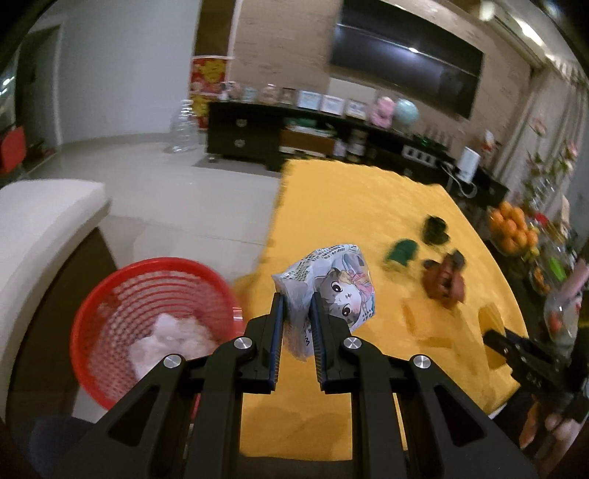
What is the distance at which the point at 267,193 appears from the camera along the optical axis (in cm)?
122.3

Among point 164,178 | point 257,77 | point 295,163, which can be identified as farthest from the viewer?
point 257,77

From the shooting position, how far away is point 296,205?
41.9 centimetres

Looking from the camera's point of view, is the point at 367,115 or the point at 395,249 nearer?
the point at 395,249

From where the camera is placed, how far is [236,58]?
128.0cm

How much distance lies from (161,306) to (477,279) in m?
0.568

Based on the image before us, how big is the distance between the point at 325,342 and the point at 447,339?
271 millimetres

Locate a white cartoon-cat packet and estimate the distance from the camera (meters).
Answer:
[331,280], 0.140 meters

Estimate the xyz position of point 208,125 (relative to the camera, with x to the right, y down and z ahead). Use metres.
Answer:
(-0.559, -0.775, 1.252)

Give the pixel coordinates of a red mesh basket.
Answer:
(110,295)

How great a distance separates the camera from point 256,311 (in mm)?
241

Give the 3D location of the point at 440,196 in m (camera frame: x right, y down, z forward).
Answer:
(0.489, -0.165, 0.637)

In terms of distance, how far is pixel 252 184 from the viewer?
1.279m

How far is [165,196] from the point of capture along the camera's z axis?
3.535 feet

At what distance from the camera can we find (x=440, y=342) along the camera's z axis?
0.774ft

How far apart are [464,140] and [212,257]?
7.142 feet

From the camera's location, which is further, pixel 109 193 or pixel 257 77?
pixel 257 77

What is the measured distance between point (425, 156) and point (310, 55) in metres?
1.105

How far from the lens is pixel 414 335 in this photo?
24.3 cm

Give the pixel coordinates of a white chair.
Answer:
(33,236)
